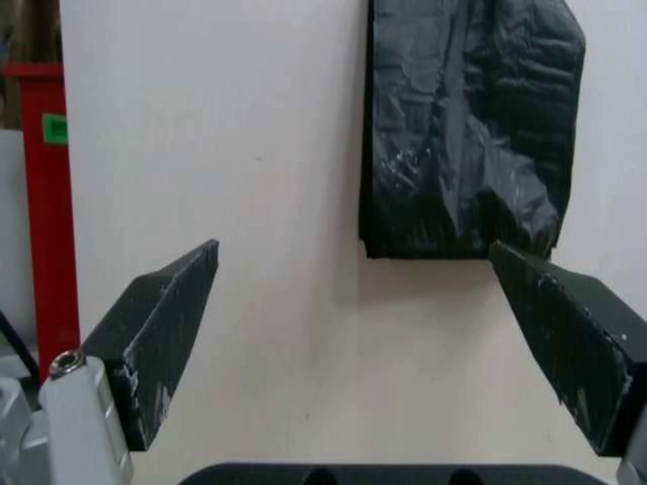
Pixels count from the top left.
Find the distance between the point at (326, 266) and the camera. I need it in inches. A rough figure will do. 21 in
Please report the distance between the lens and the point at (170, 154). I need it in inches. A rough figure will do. 19 in
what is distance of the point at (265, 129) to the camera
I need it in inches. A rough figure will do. 19 in
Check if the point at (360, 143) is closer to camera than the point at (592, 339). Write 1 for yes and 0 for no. 0
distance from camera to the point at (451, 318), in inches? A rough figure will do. 22 in
